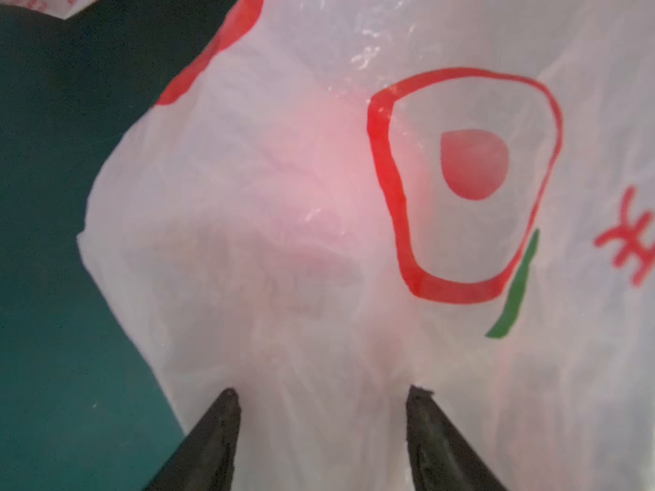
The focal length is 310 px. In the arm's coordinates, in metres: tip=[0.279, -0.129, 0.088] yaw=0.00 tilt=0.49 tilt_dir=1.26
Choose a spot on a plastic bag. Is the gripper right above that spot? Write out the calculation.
Plastic bag: at (389, 215)
Where the gripper would land: (303, 332)
Error right in the picture ≈ 0.049 m
Error up in the picture ≈ 0.060 m
Picture right, in the arm's axes = (cos(yaw), sin(yaw)) = (cos(0.00), sin(0.00)) = (1.000, 0.000)
Picture up, in the arm's axes = (-sin(yaw), cos(yaw)) = (0.000, 1.000)
Move = error right · picture right + error up · picture up = 0.049 · (1.000, 0.000) + 0.060 · (0.000, 1.000) = (0.049, 0.060) m
New position = tip + move = (0.279, -0.129) + (0.049, 0.060) = (0.328, -0.069) m
Distance to move = √(0.049² + 0.060²) = 0.077 m
Lined up (within 0.02 m)? 0.077 ≥ 0.02, so no
